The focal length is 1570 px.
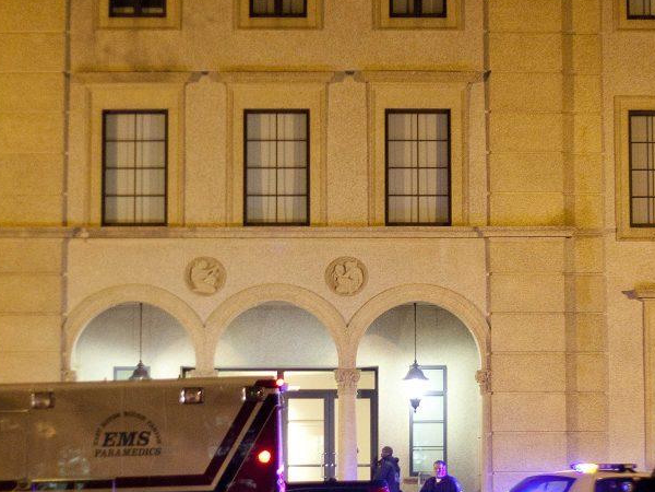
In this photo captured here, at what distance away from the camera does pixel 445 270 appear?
28.5 metres

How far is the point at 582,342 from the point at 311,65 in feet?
23.3

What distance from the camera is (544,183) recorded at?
2853 cm

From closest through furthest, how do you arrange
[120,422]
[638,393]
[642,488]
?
[642,488] → [120,422] → [638,393]

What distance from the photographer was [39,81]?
2914 centimetres

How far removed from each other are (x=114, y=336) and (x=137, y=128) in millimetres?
4097

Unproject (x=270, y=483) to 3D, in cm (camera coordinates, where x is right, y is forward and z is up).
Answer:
(-79, 2145, -326)

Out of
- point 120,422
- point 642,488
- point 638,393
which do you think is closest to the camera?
point 642,488

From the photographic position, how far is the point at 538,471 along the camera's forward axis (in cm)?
2793

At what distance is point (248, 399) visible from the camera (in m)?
21.5

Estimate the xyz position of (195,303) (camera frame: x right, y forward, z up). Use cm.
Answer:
(-239, 2872, -105)

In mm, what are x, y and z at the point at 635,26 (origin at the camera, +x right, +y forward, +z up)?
(5737, 29095, 4074)

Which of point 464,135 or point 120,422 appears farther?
point 464,135

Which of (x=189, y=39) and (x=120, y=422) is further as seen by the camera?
(x=189, y=39)

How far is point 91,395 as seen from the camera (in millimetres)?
21814

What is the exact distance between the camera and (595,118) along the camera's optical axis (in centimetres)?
2884

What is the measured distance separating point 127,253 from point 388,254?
476 cm

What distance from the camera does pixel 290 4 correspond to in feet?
96.6

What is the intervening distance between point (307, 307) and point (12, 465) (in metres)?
8.17

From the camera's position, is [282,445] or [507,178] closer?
[282,445]

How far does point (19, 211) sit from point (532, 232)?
933 cm

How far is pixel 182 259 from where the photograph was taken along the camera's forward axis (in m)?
28.8

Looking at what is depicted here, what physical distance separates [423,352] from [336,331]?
3071 mm
